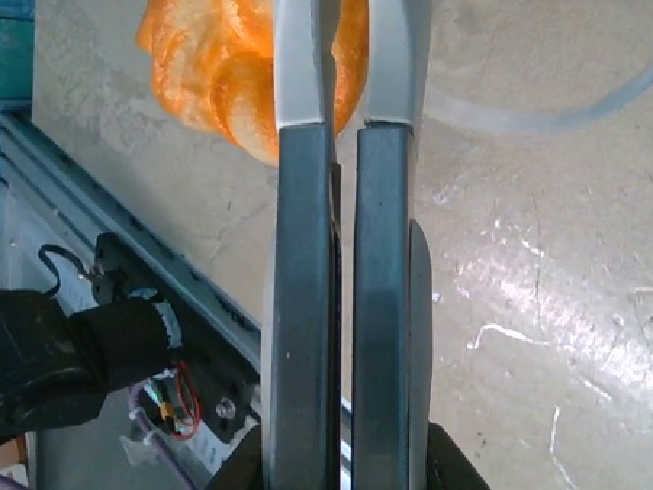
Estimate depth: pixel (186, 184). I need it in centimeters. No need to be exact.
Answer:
39 centimeters
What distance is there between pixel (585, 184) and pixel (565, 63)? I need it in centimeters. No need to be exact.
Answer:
5 centimeters
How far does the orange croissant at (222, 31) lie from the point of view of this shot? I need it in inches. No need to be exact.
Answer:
6 inches
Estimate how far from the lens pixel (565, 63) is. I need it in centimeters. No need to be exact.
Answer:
22 centimeters
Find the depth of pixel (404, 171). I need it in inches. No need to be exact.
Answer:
3 inches
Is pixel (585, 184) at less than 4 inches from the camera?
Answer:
no
